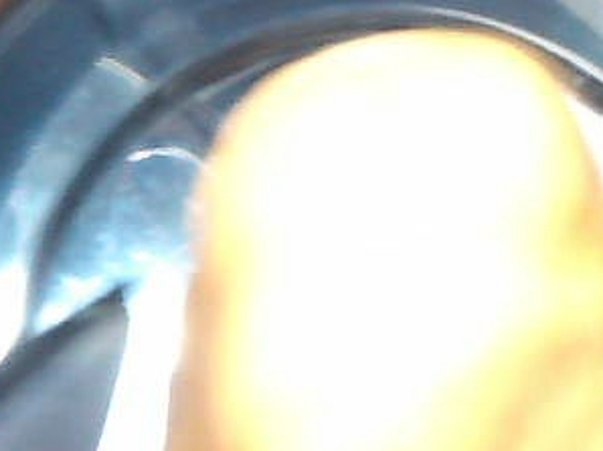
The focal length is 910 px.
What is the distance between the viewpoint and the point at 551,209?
103 millimetres

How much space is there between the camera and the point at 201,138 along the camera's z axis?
0.168 m

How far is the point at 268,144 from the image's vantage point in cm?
10.7

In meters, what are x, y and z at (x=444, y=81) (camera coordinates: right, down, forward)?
(0.017, -0.017, 0.106)

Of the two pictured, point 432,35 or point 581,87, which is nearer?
point 432,35

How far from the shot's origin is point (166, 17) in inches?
6.21

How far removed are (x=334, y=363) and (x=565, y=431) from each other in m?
0.029

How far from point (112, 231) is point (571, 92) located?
88 mm

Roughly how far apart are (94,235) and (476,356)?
9.3 cm

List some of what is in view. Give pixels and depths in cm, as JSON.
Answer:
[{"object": "orange-brown potato", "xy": [407, 310], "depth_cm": 9.9}]

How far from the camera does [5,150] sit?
16.0cm

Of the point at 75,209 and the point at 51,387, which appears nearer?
the point at 51,387

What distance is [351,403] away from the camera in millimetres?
97

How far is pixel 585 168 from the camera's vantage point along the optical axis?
0.109 metres

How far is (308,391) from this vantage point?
3.88 inches

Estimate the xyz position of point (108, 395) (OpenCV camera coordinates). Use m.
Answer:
(-0.025, 0.022, 0.126)

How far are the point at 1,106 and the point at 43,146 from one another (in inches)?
0.48
